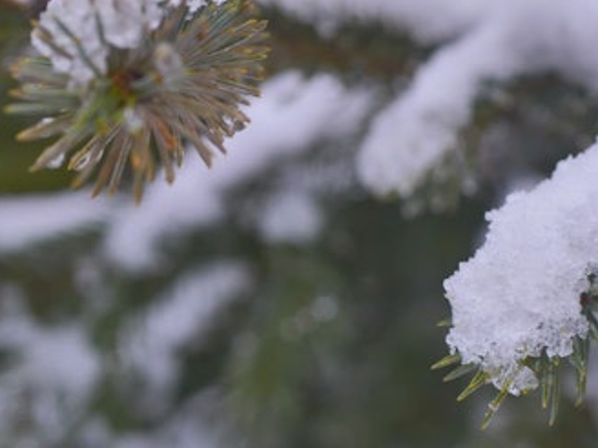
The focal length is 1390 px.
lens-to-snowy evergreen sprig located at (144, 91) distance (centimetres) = 22.9
